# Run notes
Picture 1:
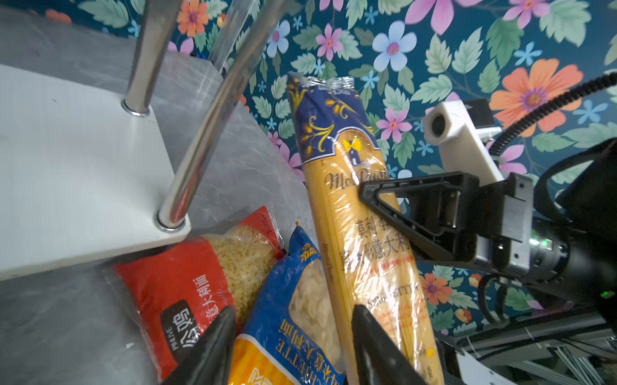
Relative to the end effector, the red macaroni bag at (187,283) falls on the left.
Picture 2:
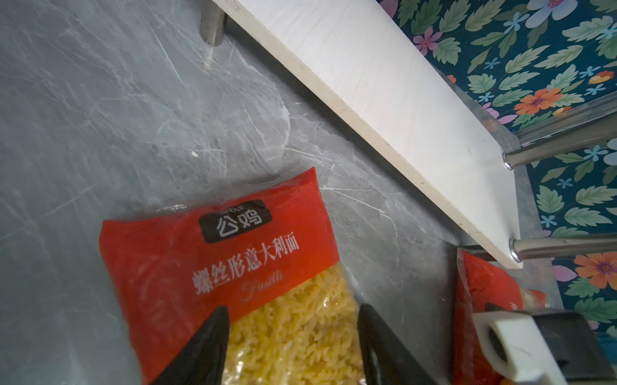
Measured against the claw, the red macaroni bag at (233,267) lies left.
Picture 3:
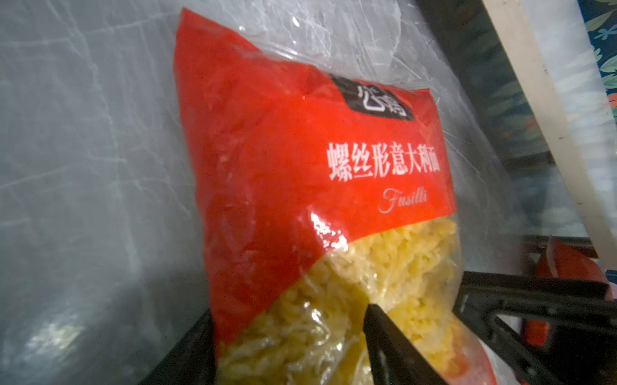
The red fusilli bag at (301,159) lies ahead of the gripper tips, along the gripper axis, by 10 mm.
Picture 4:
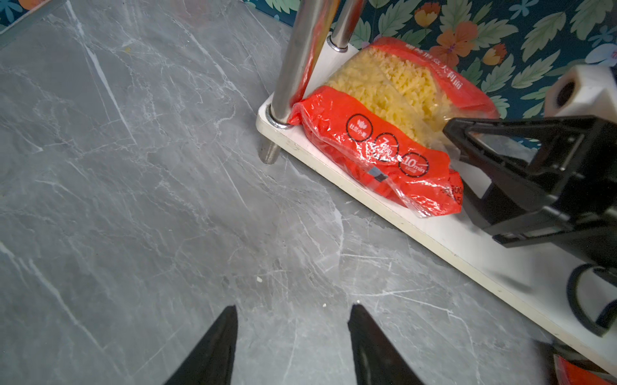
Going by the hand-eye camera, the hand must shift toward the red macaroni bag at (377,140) up.
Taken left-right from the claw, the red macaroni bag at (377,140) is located 68 mm to the right.
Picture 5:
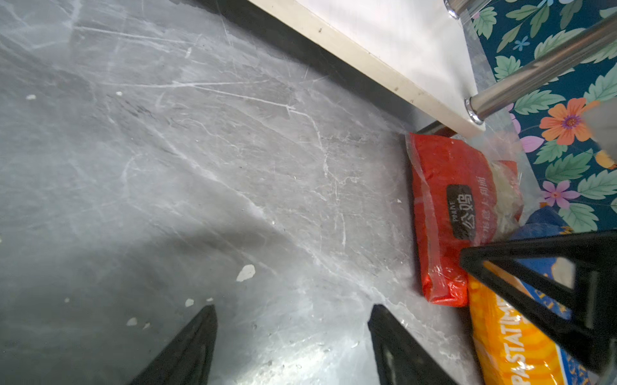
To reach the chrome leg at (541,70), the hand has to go right.
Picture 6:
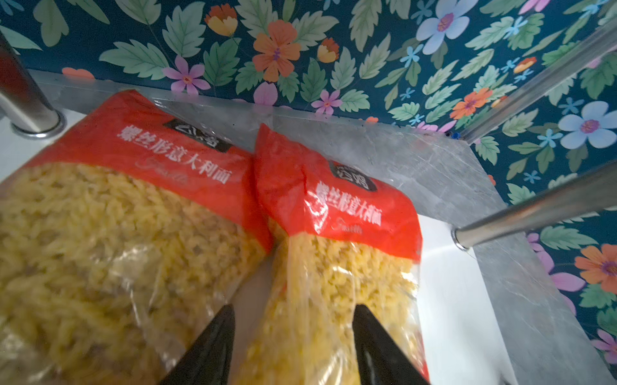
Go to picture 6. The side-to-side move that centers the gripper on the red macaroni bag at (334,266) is 28 mm to the right.
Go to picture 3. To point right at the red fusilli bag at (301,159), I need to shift 2 mm to the right and 64 mm up.
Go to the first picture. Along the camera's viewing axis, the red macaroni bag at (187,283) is 220 mm out.
